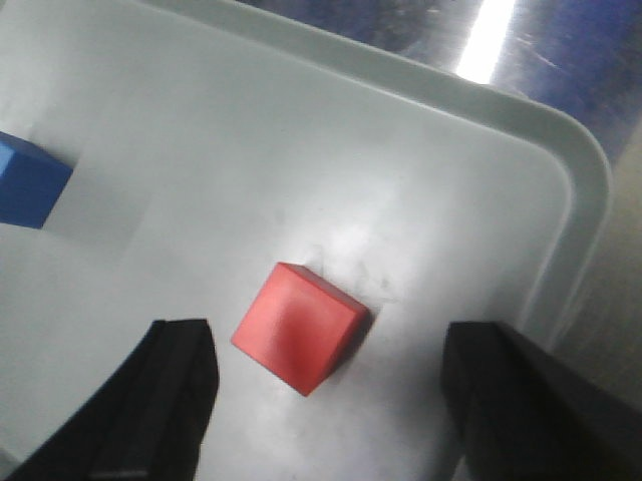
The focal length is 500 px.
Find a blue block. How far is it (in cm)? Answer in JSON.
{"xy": [34, 179], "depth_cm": 23.9}
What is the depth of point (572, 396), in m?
0.08
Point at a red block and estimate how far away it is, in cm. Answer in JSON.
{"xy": [299, 323], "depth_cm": 17.6}
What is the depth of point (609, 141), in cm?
19.9
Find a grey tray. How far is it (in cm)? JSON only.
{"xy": [242, 140], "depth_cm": 23.5}
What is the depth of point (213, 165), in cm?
23.7
